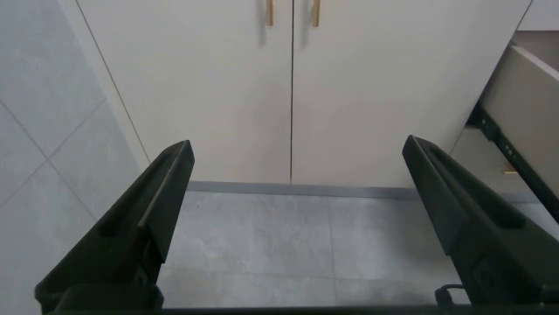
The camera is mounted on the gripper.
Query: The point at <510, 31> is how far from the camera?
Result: It's about 0.540 m away.
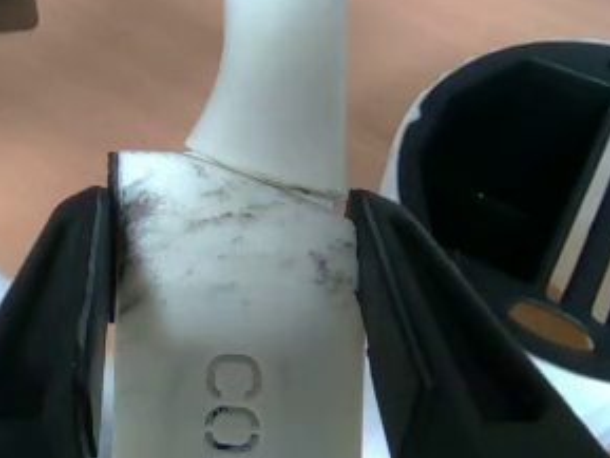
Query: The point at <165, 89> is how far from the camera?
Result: It's about 0.566 m away.
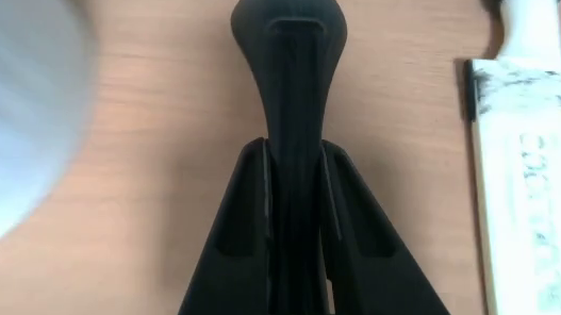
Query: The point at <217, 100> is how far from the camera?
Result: It's about 0.216 m away.
